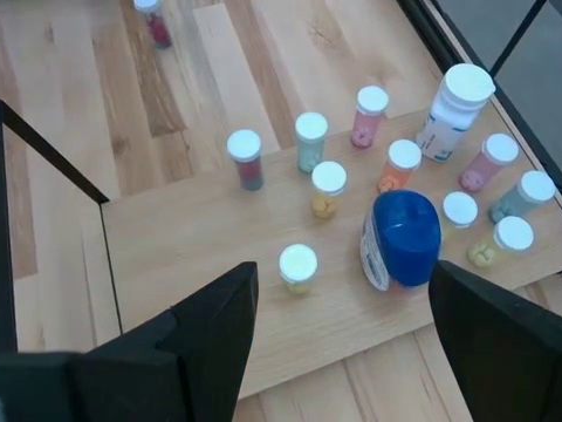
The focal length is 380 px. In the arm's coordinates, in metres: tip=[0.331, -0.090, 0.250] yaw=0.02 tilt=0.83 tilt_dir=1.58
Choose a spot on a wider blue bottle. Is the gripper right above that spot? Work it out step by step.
Wider blue bottle: pixel (401, 239)
Where the gripper would land: (318, 360)
Offset right in the image ≈ 0.049 m
Offset up in the image ≈ 0.063 m
Image right, in the arm's axes = (cos(yaw), sin(yaw)) = (cos(0.02), sin(0.02)) = (1.000, 0.020)
Image up, in the arm's axes = (-sin(yaw), cos(yaw)) = (-0.020, 1.000)
Move = offset right * image right + offset up * image up = 0.049 * (1.000, 0.020) + 0.063 * (-0.020, 1.000) = (0.048, 0.064) m
Target = tip + move = (0.331, -0.090) + (0.048, 0.064) = (0.379, -0.026) m
Length of the move = sqrt(0.048^2 + 0.064^2) = 0.080 m
Lined up (within 0.02 m)? 0.080 >= 0.02, so no
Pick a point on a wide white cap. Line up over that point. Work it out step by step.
Wide white cap: pixel (244, 141)
Where the gripper would land: (318, 360)
Offset right in the image ≈ -0.061 m
Offset up in the image ≈ 0.154 m
Image right, in the arm's axes = (cos(yaw), sin(yaw)) = (cos(0.02), sin(0.02)) = (1.000, 0.020)
Image up, in the arm's axes = (-sin(yaw), cos(yaw)) = (-0.020, 1.000)
Move = offset right * image right + offset up * image up = -0.061 * (1.000, 0.020) + 0.154 * (-0.020, 1.000) = (-0.064, 0.153) m
Target = tip + move = (0.331, -0.090) + (-0.064, 0.153) = (0.267, 0.063) m
Length of the move = sqrt((-0.064)^2 + 0.153^2) = 0.166 m
Lined up before moving (within 0.02 m)? 0.166 >= 0.02, so no
